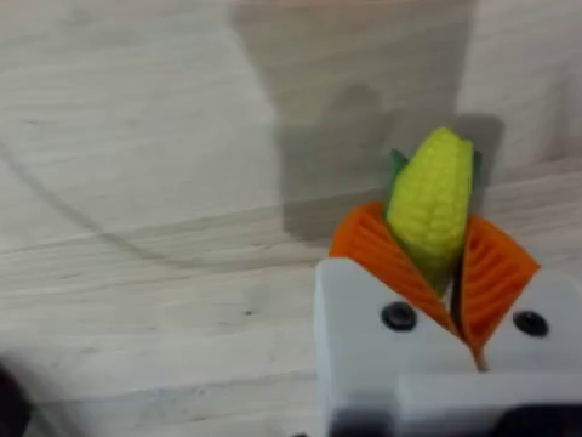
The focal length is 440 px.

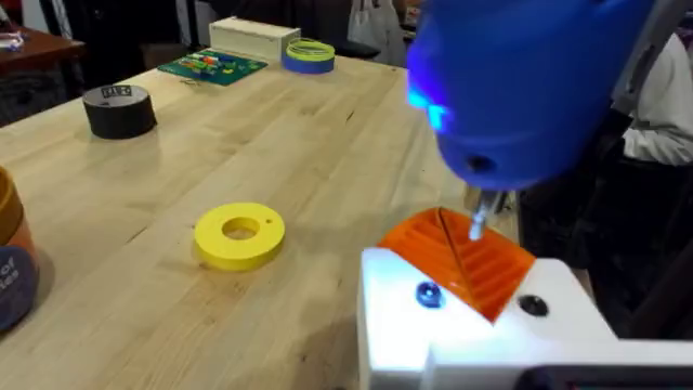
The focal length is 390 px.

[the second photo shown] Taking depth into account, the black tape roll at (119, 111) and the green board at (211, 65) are 33 cm apart.
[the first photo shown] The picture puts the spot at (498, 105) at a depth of 21 cm.
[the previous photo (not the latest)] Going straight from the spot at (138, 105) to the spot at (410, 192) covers 13 cm.
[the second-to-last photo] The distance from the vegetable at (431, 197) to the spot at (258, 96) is 9 cm.
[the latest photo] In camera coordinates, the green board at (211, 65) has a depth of 83 cm.
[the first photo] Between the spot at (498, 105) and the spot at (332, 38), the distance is 8 cm.
